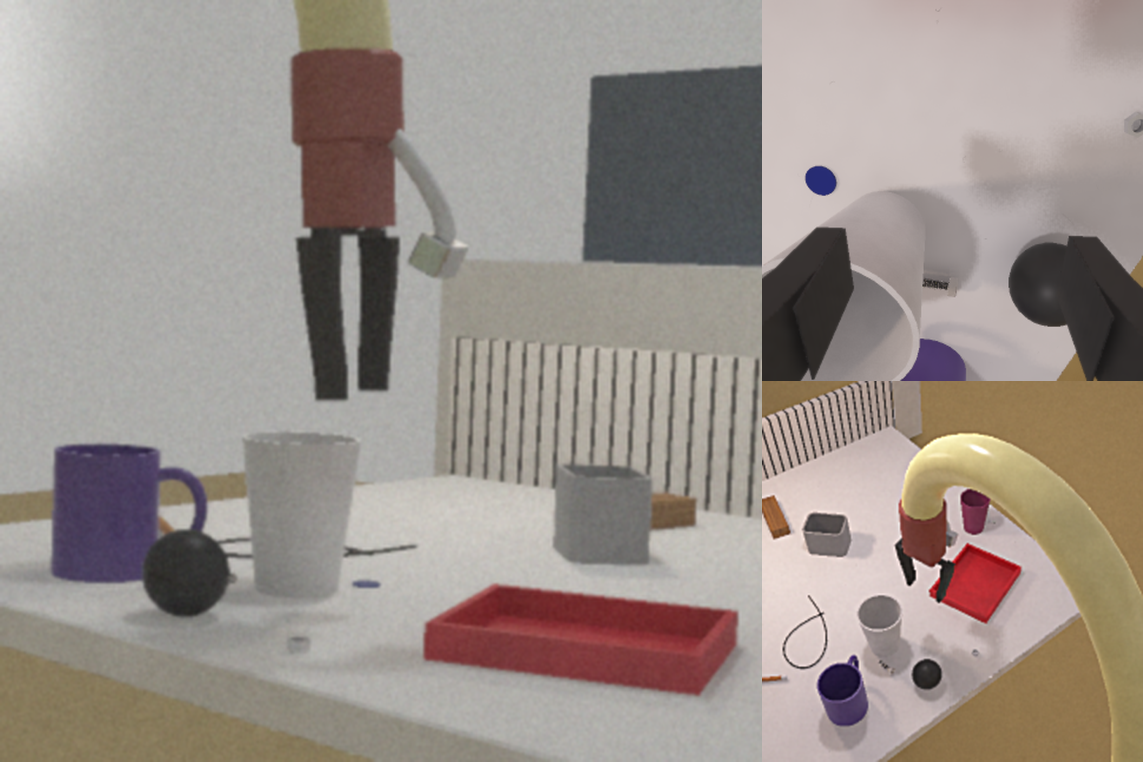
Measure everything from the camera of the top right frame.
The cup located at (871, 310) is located 15.0 cm from the end effector's fingertips.
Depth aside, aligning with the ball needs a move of 4.8 cm right and 8.0 cm down.
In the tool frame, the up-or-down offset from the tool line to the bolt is 11.5 cm down.
